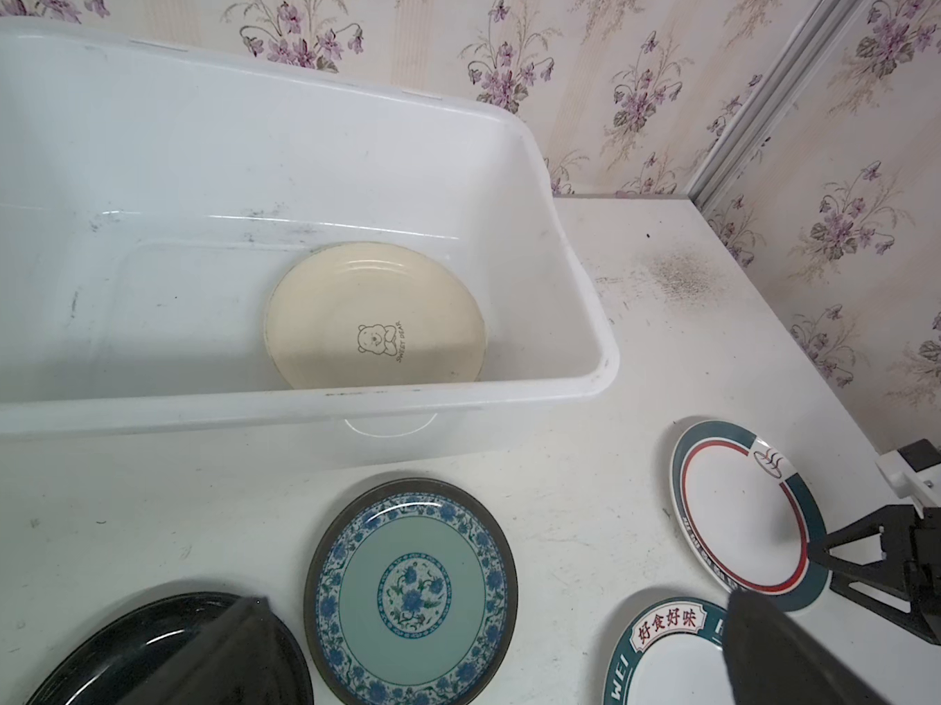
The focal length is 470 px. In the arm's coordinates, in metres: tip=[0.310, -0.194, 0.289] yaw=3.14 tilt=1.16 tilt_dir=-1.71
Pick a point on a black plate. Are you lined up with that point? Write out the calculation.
Black plate: pixel (139, 641)
Spot straight below the gripper: (381, 704)
Offset right in the image ≈ -0.144 m
Offset up in the image ≈ 0.026 m
Image right, in the arm's axes = (cos(yaw), sin(yaw)) = (cos(3.14), sin(3.14)) = (-1.000, 0.002)
Image up, in the arm's axes = (-sin(yaw), cos(yaw)) = (-0.002, -1.000)
Move = offset right · image right + offset up · image up = -0.144 · (-1.000, 0.002) + 0.026 · (-0.002, -1.000) = (0.144, -0.026) m
New position = tip + move = (0.310, -0.194) + (0.144, -0.026) = (0.454, -0.220) m
Distance to move = √(0.144² + (-0.026)²) = 0.146 m
Lined up (within 0.02 m)? 0.146 ≥ 0.02, so no
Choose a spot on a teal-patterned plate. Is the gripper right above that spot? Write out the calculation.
Teal-patterned plate: pixel (411, 575)
Spot straight below the gripper: (381, 704)
Offset right in the image ≈ 0.012 m
Offset up in the image ≈ 0.075 m
Image right, in the arm's axes = (cos(yaw), sin(yaw)) = (cos(3.14), sin(3.14)) = (-1.000, 0.002)
Image up, in the arm's axes = (-sin(yaw), cos(yaw)) = (-0.002, -1.000)
Move = offset right · image right + offset up · image up = 0.012 · (-1.000, 0.002) + 0.075 · (-0.002, -1.000) = (-0.012, -0.075) m
New position = tip + move = (0.310, -0.194) + (-0.012, -0.075) = (0.298, -0.269) m
Distance to move = √((-0.012)² + (-0.075)²) = 0.076 m
Lined up (within 0.02 m)? 0.076 ≥ 0.02, so no
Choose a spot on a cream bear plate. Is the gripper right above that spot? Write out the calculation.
Cream bear plate: pixel (375, 318)
Spot straight below the gripper: (381, 704)
Offset right in the image ≈ -0.051 m
Offset up in the image ≈ 0.280 m
Image right, in the arm's axes = (cos(yaw), sin(yaw)) = (cos(3.14), sin(3.14)) = (-1.000, 0.002)
Image up, in the arm's axes = (-sin(yaw), cos(yaw)) = (-0.002, -1.000)
Move = offset right · image right + offset up · image up = -0.051 · (-1.000, 0.002) + 0.280 · (-0.002, -1.000) = (0.050, -0.280) m
New position = tip + move = (0.310, -0.194) + (0.050, -0.280) = (0.360, -0.474) m
Distance to move = √(0.050² + (-0.280)²) = 0.284 m
Lined up (within 0.02 m)? 0.284 ≥ 0.02, so no
